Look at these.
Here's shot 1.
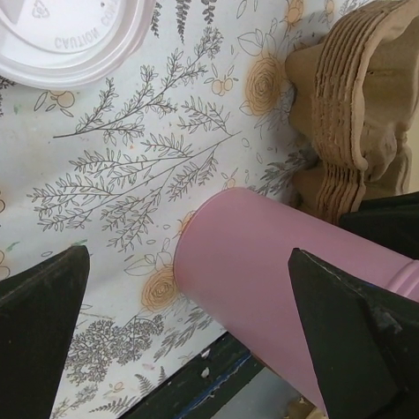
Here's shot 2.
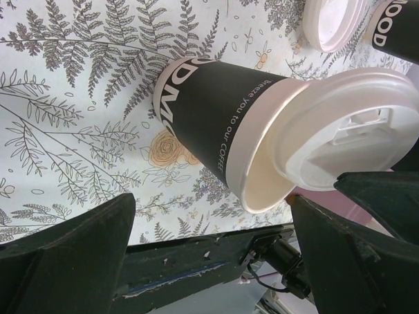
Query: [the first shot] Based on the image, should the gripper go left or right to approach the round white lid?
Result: Left.
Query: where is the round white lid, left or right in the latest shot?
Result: Right.
